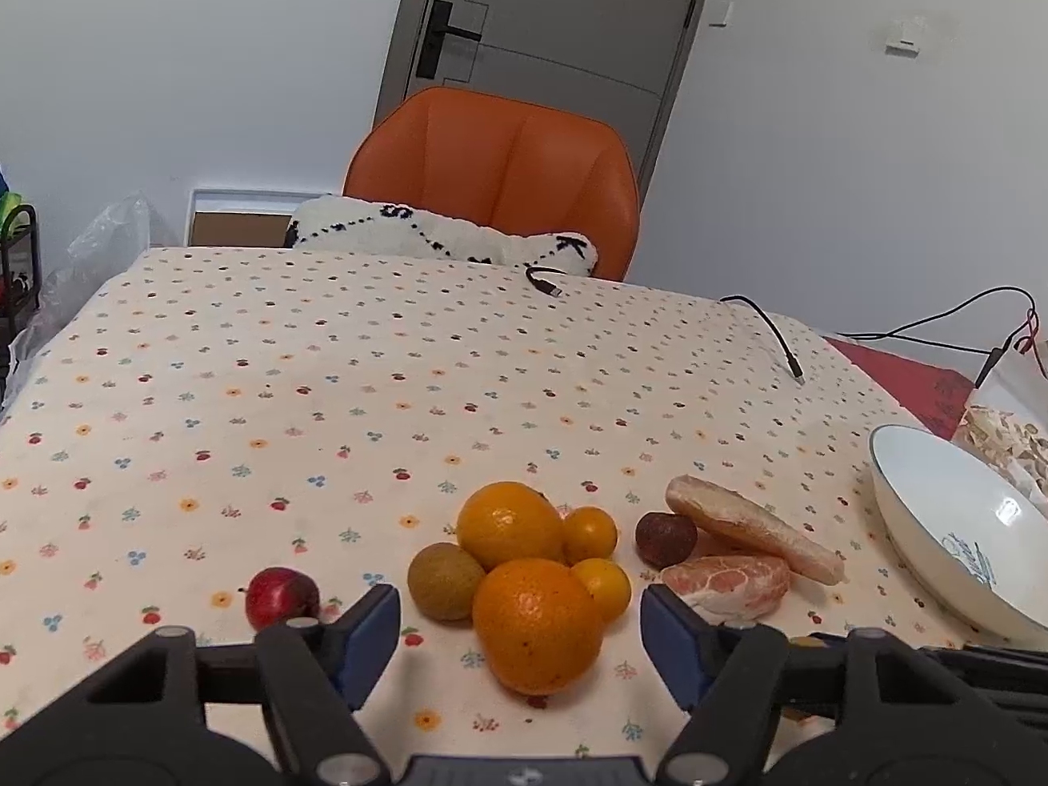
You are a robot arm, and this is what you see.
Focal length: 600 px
width of the orange @ (536,622) in scene	3.6 centimetres.
nearest pick (the brown round fruit @ (665,535), the orange @ (536,622))	The orange.
further back: the white bowl @ (962,528) or the small red fruit @ (278,593)	The white bowl.
